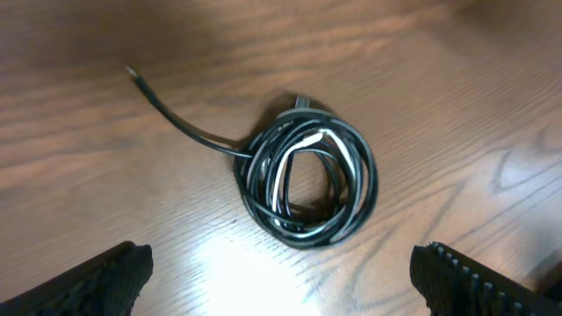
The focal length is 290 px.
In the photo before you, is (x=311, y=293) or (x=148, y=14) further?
(x=311, y=293)

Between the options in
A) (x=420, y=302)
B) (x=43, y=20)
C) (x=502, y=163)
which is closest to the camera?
(x=43, y=20)

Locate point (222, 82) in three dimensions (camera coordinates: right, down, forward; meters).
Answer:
(-0.051, -0.064, 0.240)

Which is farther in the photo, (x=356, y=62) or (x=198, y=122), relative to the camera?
(x=356, y=62)

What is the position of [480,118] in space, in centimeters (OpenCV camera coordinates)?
(23.7, -4.8, 34.0)

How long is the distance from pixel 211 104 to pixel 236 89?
0.085 ft

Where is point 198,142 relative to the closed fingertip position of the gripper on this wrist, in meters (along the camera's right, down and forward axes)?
(-0.068, -0.047, 0.139)

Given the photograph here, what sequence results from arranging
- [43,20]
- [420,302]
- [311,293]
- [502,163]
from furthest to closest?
[502,163] → [420,302] → [311,293] → [43,20]

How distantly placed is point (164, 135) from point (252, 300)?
0.162m

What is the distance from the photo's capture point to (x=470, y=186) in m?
0.337

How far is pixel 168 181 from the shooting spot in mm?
228

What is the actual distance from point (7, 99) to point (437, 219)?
40.1cm

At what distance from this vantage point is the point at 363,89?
285 mm

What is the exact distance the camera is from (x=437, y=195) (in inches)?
12.61

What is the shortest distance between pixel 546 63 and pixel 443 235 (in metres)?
0.278

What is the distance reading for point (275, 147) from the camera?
0.231 meters

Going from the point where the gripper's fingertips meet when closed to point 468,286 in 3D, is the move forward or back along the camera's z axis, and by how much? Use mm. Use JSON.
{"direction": "back", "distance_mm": 22}

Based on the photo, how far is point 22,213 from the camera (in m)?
0.197

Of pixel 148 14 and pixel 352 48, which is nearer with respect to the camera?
pixel 148 14

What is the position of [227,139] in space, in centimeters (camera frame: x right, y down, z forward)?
(-4.7, -1.6, 24.3)

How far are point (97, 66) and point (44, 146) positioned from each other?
6.9cm

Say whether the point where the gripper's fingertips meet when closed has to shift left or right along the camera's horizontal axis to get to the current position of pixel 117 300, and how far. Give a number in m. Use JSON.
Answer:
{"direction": "left", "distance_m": 0.048}

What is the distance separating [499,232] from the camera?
35.5 centimetres

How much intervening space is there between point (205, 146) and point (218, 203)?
0.049m

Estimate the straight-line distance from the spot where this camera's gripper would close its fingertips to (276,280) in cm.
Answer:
18.2

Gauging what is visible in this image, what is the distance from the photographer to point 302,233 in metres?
0.238

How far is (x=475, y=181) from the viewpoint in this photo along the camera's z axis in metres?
0.339
